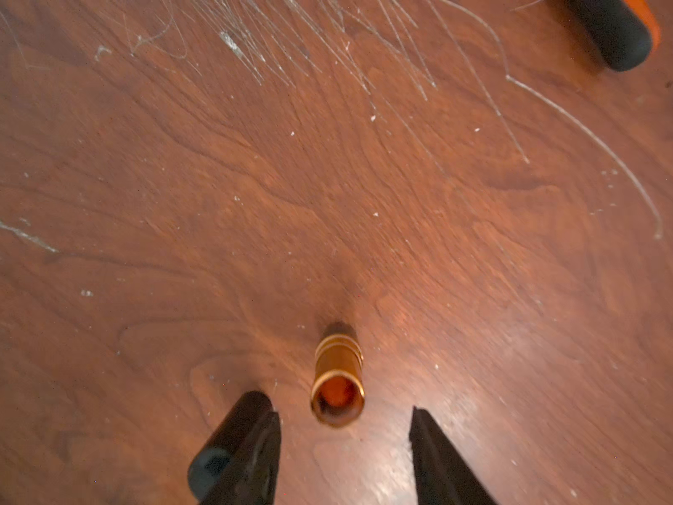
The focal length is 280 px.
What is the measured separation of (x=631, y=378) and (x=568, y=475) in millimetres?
60

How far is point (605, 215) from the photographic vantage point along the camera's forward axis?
0.148m

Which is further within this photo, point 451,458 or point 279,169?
point 279,169

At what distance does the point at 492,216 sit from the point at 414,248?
46 millimetres

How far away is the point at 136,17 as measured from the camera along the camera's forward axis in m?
0.156

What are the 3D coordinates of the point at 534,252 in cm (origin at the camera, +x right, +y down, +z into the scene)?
(10.8, 0.0, 14.8)

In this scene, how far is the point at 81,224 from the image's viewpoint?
155 millimetres

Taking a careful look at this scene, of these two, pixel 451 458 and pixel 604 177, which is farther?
pixel 604 177

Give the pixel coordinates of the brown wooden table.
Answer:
[388, 196]

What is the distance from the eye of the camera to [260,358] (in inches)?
5.91

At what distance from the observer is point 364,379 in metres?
0.148

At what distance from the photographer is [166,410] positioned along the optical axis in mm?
151

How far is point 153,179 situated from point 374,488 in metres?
0.193

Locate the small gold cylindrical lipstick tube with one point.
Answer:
(337, 384)

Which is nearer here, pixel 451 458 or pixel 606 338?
pixel 451 458

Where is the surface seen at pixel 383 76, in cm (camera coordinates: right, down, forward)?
(2.6, -8.7, 15.2)

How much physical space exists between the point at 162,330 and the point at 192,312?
1.8cm

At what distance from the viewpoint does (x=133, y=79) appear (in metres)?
0.156

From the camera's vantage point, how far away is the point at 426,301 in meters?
0.149
